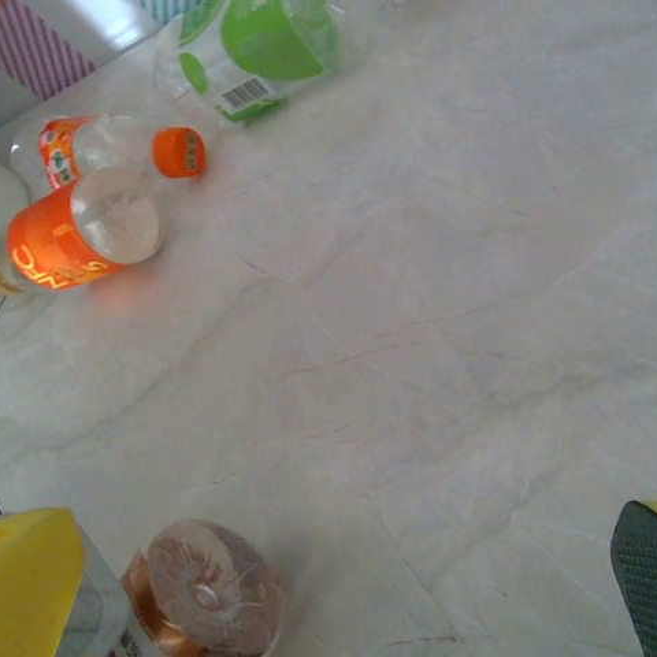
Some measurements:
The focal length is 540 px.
If the gripper had to move its fingertip point to the NFC-marked orange bottle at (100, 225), what x, y, z displacement in cm along the camera axes (x right, y forward, z up) would that be?
Answer:
[-13.6, 21.0, 9.5]
With x right, y forward, z up as the camera axes, give the position of the orange label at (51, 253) relative to the gripper's fingertips in cm.
Answer:
[-17.2, 22.4, 8.0]
